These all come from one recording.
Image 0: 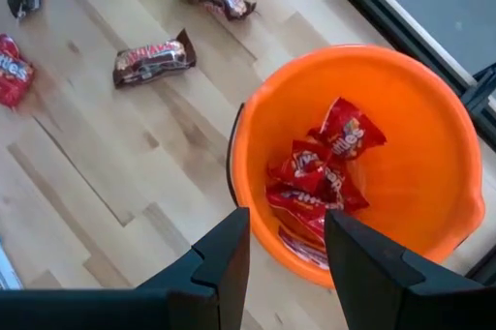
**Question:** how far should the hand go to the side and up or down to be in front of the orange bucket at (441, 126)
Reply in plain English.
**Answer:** Slide 12 cm right and 1 cm up.

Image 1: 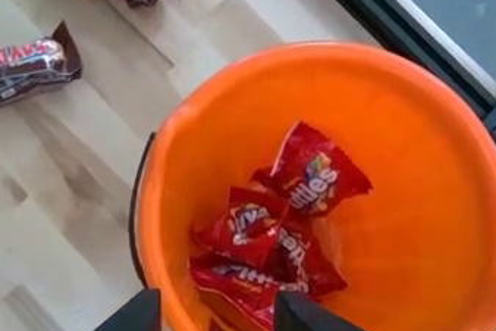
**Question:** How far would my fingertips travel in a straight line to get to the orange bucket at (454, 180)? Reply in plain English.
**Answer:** Looks like 18 cm.

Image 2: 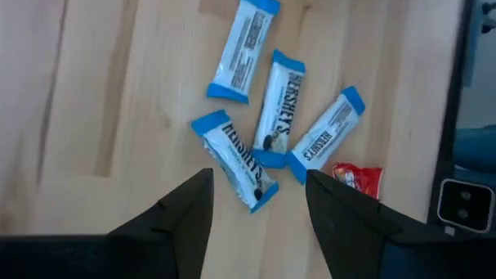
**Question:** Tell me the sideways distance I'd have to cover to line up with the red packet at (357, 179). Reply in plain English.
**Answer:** Close to 10 cm right.

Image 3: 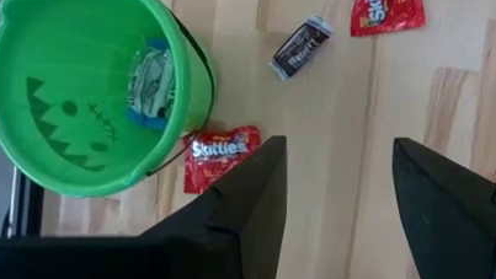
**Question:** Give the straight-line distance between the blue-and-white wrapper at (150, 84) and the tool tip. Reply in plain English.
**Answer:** I'd put it at 33 cm.

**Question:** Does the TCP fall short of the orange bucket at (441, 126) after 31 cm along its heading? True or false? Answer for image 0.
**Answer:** false

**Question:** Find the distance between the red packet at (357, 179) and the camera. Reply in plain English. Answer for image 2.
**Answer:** Around 24 cm.

